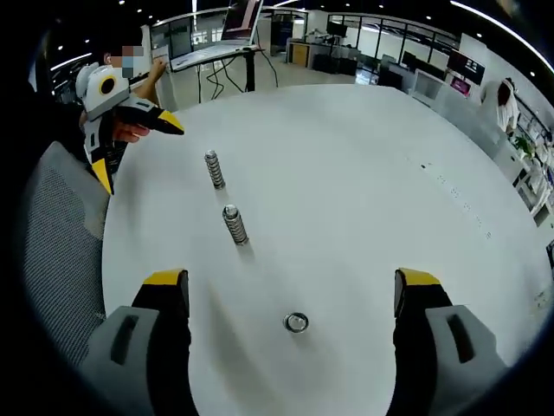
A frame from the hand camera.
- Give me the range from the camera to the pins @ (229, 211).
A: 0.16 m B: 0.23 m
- A
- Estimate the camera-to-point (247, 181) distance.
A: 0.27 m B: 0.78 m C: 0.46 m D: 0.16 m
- A
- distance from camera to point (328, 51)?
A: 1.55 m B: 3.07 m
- B
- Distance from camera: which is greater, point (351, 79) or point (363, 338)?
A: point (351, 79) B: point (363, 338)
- A
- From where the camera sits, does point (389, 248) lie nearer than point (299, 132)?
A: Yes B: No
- A
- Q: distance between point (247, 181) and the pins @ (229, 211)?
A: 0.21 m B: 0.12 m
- B
